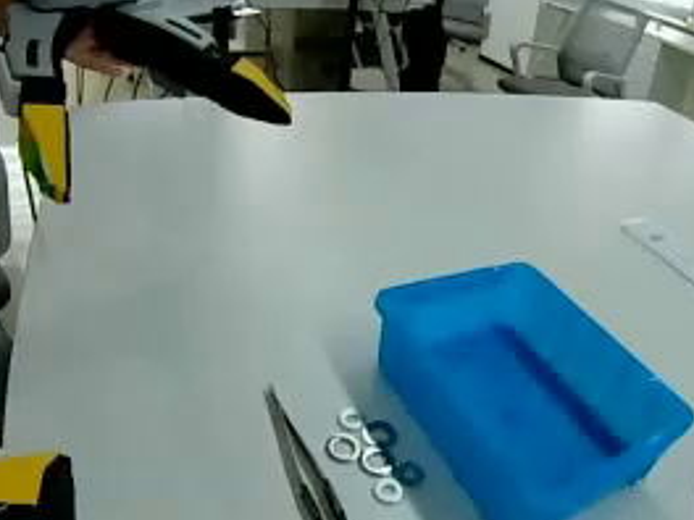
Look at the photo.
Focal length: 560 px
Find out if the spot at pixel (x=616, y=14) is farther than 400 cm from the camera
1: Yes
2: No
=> 2
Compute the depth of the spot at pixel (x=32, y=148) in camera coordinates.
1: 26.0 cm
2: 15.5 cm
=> 1
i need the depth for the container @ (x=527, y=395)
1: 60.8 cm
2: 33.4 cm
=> 2
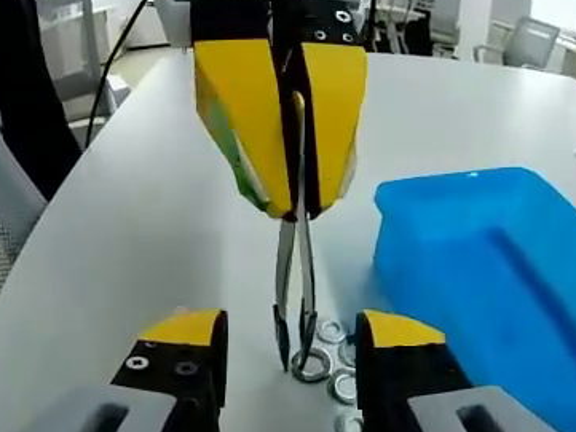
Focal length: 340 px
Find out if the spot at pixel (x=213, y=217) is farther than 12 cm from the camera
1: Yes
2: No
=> 1
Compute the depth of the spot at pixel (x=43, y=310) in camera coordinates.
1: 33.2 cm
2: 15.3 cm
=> 2
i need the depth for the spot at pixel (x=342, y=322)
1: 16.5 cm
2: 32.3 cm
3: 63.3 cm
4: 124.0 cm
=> 1
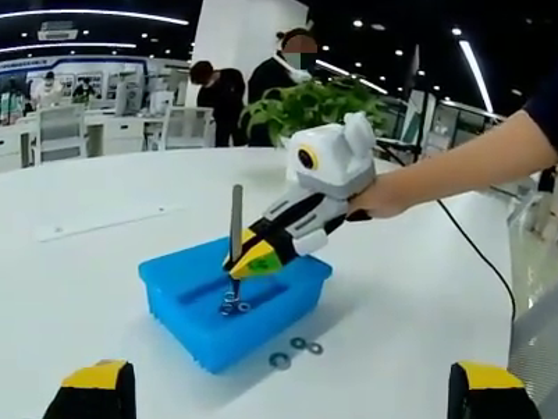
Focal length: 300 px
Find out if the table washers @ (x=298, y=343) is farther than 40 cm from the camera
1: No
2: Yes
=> 1
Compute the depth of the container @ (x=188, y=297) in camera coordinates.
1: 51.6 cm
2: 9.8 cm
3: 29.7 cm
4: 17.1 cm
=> 3
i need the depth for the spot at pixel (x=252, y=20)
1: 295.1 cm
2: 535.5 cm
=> 1
